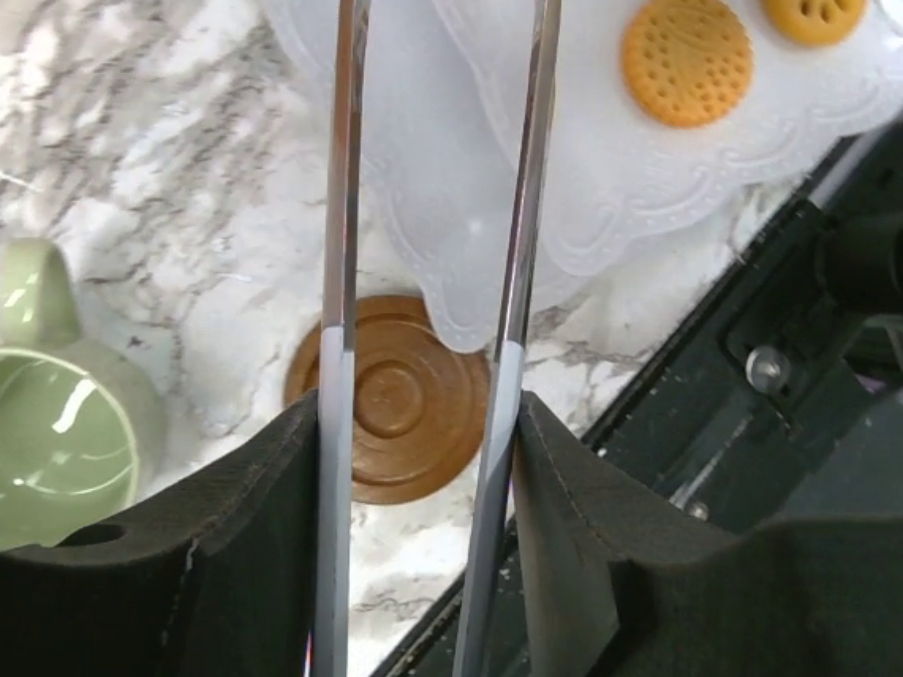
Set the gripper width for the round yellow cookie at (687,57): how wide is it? 48 millimetres.
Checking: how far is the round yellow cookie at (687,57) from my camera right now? 238 millimetres.
